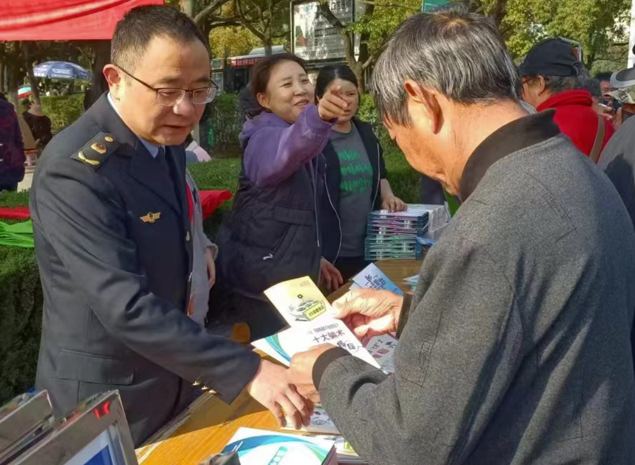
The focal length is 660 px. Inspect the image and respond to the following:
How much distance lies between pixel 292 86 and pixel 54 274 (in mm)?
1698

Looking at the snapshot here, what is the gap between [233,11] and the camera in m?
22.7

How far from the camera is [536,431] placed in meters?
1.11

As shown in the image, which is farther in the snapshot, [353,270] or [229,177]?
[229,177]

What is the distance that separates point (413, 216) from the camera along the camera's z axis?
152 inches

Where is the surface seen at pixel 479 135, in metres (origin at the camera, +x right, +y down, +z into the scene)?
(0.30, -0.18, 1.22)

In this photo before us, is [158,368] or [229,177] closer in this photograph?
[158,368]

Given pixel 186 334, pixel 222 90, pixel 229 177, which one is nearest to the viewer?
pixel 186 334

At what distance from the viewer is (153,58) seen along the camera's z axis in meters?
1.84

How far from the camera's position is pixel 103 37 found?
414cm

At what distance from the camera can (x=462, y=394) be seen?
3.43 ft

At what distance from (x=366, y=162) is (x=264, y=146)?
1.09 meters

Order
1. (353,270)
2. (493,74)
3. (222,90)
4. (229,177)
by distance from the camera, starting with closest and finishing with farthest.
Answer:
(493,74)
(353,270)
(229,177)
(222,90)

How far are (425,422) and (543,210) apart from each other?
40cm

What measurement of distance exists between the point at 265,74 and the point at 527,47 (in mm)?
20505

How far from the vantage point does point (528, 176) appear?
1110 millimetres

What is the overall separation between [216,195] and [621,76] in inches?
103

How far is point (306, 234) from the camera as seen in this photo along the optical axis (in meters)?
3.17

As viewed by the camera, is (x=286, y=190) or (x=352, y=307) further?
(x=286, y=190)

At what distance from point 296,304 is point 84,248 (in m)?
0.62

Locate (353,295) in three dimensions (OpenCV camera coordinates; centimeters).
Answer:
(11, 19, 202)

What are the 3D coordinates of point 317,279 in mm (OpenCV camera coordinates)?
(0, 235, 3281)

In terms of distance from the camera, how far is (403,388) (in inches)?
44.2
